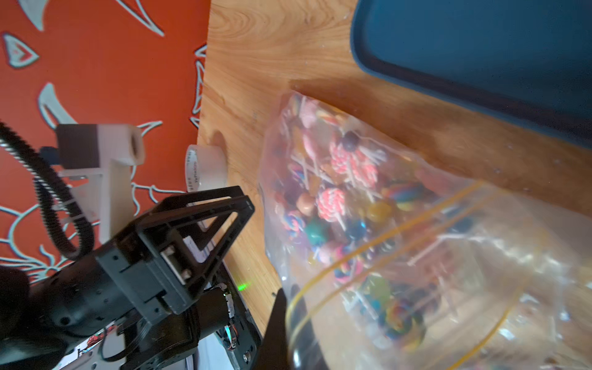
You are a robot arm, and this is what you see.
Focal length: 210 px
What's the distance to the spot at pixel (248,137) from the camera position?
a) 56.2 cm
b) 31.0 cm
b
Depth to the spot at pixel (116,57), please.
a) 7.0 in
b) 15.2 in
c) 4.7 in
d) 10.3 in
b
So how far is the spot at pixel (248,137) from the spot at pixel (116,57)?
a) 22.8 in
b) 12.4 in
b
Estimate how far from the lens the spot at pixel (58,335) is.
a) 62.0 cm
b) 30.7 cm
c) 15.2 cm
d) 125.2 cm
c
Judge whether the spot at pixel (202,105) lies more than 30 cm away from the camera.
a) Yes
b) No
a
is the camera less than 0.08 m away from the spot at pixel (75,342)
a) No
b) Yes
a
